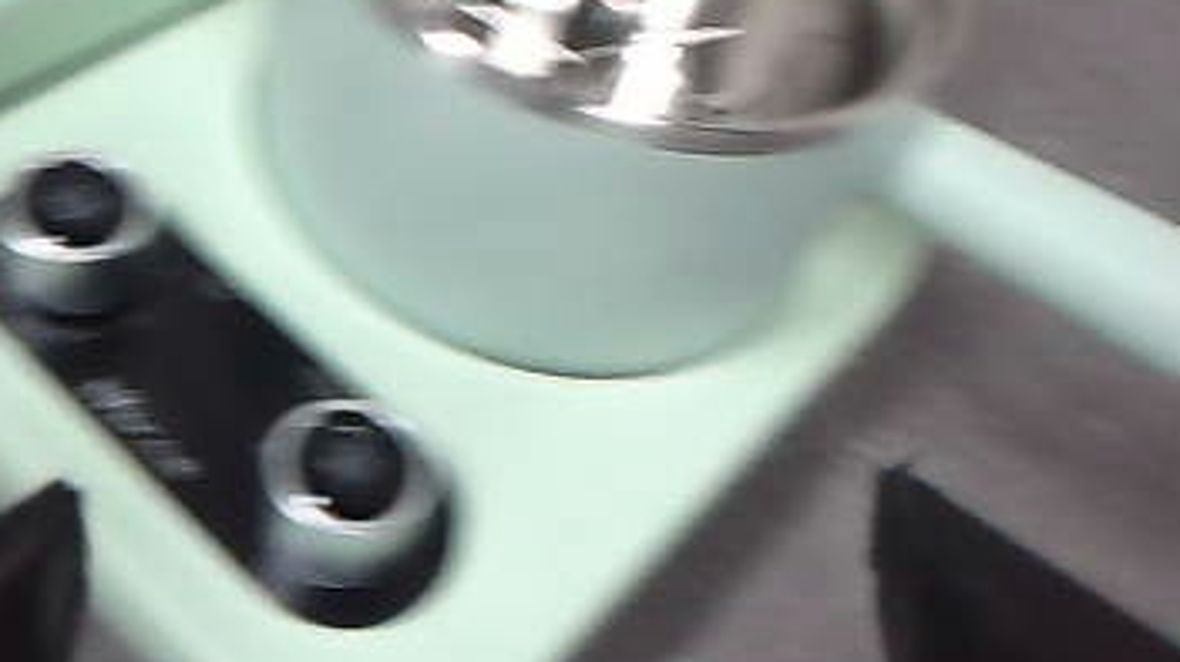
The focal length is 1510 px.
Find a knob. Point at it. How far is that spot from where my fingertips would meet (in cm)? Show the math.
Where the fingertips would meet: at (489, 527), depth: about 12.3 cm
Knob: at (65, 236), depth: about 32.6 cm
Forward = object depth - fingertip depth = 32.6 - 12.3 = 20.3 cm
Right of the fingertips: about -9.0 cm
Down from the fingertips: about -1.4 cm
Straight-line distance = sqrt(forward^2 + right^2 + down^2) = sqrt(20.3^2 + (-9.0)^2 + (-1.4)^2) = 22.2 cm
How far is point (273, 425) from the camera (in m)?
0.326
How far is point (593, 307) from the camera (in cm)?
33.8
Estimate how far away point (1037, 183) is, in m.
0.344
